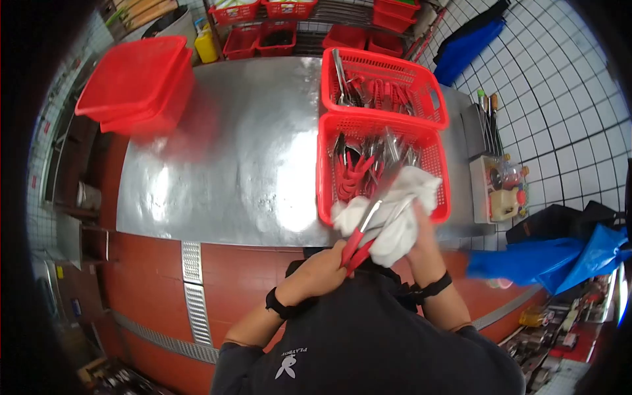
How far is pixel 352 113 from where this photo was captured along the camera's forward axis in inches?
22.54

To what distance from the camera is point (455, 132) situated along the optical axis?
832 mm

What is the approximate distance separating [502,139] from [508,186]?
1.015ft

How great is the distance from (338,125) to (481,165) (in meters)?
0.66

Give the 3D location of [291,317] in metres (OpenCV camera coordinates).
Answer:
(-0.081, 0.222, 0.345)

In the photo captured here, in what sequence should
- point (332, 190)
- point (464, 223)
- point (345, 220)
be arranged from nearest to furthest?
1. point (345, 220)
2. point (332, 190)
3. point (464, 223)

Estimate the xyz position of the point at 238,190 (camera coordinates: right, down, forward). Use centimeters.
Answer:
(-32.0, -4.5, 62.7)

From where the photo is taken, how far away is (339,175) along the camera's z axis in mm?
580

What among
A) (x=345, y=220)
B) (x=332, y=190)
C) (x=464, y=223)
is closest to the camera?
(x=345, y=220)

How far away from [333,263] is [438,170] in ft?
1.74

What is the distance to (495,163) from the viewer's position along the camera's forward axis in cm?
68.3

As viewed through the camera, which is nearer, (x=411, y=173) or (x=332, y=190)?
(x=411, y=173)

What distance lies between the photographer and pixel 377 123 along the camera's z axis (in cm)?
61.4

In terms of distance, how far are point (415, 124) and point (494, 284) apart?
168.4 centimetres

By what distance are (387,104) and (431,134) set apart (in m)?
0.20

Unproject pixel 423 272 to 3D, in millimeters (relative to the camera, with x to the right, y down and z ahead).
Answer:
(164, 125, 329)

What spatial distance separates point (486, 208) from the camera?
2.225 ft

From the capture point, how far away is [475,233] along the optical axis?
0.76 meters

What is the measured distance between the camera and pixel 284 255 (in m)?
1.35

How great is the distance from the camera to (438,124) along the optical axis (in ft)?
2.08

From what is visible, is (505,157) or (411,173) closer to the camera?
(411,173)

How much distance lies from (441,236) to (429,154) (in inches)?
12.68
